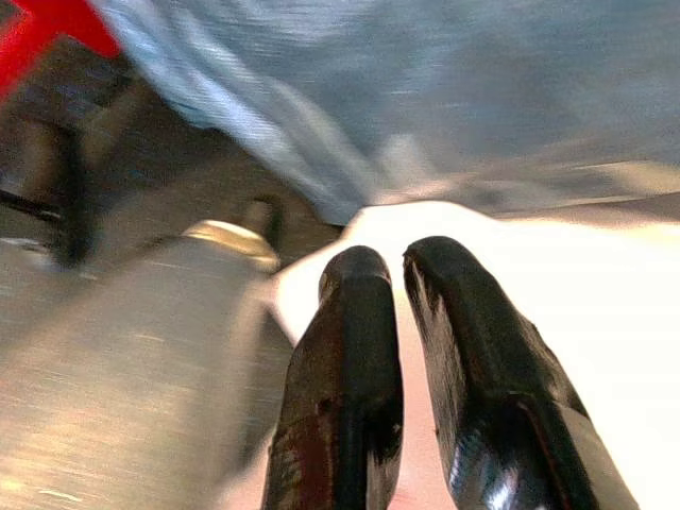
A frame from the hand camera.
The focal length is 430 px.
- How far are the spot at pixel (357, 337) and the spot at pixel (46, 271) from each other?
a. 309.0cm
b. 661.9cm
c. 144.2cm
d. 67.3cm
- d.
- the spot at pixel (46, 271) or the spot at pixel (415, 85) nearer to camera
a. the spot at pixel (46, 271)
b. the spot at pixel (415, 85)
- b.
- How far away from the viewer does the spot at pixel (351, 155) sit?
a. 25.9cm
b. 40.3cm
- a.
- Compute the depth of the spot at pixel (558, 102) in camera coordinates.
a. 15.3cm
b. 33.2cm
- a.
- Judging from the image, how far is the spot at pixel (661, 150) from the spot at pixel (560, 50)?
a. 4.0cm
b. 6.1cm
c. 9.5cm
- b.
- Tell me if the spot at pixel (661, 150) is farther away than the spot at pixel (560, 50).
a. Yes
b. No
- a.
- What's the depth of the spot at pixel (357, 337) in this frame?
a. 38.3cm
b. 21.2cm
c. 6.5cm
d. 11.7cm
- c.
